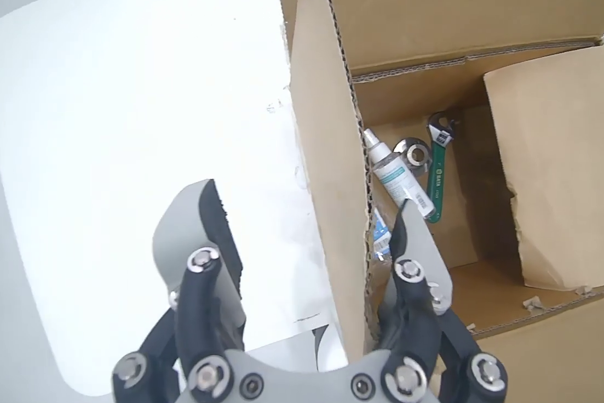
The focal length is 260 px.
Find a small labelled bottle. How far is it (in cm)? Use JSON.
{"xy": [389, 166], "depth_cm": 31.8}
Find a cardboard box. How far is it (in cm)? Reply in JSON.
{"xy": [484, 19], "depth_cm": 20.1}
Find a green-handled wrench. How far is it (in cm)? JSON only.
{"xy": [440, 128], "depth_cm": 33.9}
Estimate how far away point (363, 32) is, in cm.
18.7
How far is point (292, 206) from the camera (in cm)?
34.5
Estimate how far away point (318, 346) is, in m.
0.34
